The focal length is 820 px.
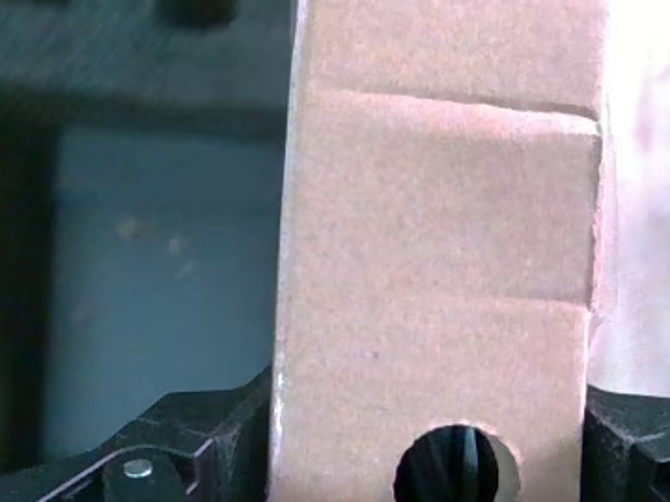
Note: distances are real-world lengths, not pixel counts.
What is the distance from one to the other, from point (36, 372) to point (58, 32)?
21.7 centimetres

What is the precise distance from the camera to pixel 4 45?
1.353 ft

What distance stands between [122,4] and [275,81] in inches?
3.26

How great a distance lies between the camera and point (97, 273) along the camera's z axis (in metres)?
0.525

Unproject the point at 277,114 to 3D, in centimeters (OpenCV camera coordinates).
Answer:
(-2.9, -7.0, 43.3)

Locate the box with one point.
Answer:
(441, 254)

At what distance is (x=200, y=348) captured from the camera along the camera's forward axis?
0.527m

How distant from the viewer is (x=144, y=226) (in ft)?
1.730

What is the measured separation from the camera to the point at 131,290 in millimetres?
526

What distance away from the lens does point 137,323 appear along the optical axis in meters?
0.525

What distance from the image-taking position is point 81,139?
497 mm

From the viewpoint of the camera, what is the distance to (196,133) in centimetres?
48.3

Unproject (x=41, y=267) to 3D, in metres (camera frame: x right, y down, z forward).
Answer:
(-0.184, 0.012, 0.520)
